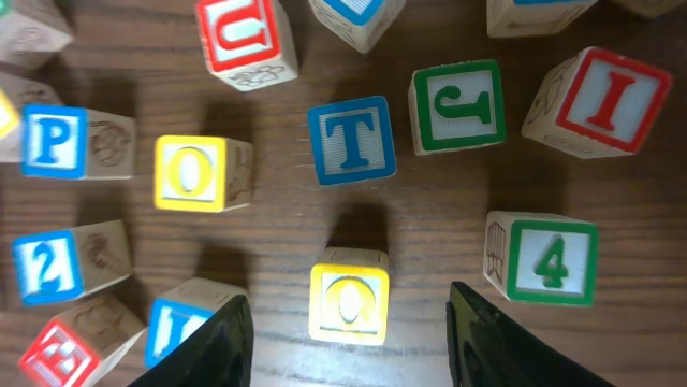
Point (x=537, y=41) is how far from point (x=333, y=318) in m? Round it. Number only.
0.14
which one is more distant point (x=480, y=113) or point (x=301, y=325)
point (x=301, y=325)
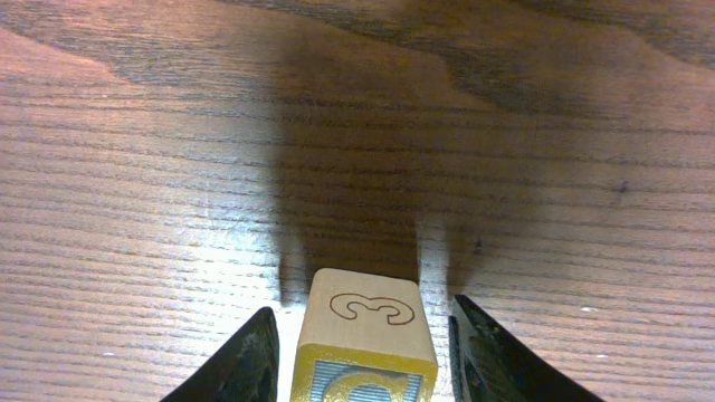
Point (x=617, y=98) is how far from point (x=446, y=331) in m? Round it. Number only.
0.07
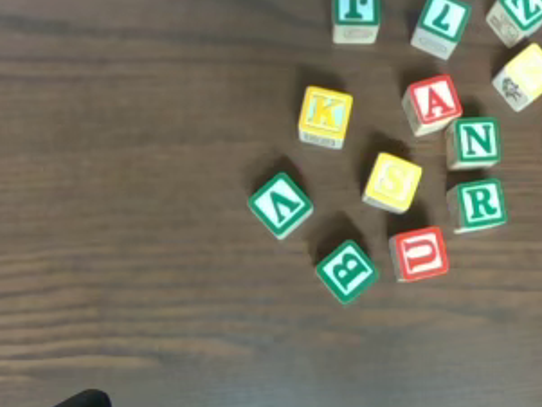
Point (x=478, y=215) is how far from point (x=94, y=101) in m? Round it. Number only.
0.26
